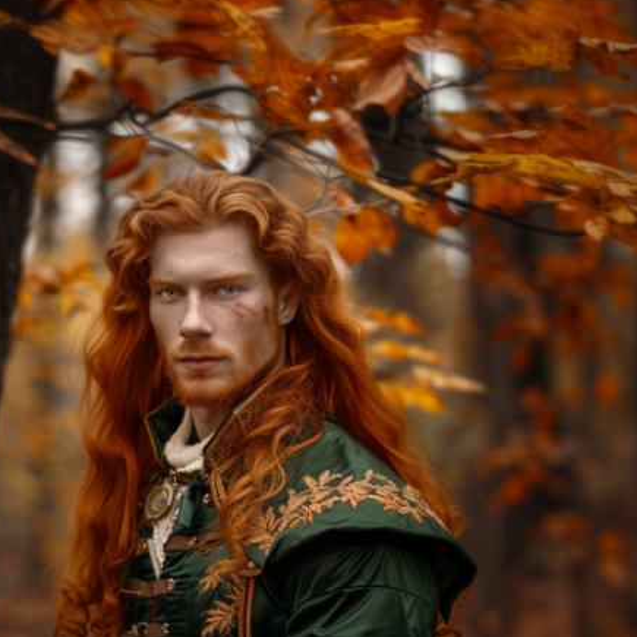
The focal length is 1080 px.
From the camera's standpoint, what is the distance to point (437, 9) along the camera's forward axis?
255 cm

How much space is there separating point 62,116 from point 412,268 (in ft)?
16.8

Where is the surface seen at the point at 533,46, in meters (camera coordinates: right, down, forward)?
(0.46, -0.59, 2.46)

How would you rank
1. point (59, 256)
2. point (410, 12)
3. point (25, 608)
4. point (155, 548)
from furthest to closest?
point (25, 608)
point (59, 256)
point (410, 12)
point (155, 548)

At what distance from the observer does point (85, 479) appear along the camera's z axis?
2.35 meters

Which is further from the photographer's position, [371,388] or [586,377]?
[586,377]

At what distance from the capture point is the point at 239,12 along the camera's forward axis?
2.29 metres

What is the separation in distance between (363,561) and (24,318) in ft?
7.26

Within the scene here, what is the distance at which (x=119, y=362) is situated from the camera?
239cm

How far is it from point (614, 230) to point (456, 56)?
503 millimetres

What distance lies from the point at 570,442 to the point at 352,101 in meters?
7.79

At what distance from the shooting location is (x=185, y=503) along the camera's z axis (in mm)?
2073

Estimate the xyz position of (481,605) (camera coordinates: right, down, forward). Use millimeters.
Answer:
(1611, 2861, 10689)

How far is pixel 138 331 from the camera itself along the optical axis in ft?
7.85

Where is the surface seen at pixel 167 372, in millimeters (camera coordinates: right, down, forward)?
(-316, 114, 2229)

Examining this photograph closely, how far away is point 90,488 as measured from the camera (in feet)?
7.70

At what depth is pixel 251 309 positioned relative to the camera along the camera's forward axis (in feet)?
6.88

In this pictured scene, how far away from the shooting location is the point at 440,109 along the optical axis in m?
3.16

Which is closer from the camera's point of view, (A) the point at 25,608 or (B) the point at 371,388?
(B) the point at 371,388

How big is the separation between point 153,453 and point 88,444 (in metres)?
0.16

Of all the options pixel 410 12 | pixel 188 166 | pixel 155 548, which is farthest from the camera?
pixel 188 166

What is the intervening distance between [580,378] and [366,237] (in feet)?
52.4

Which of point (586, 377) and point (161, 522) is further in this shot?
point (586, 377)
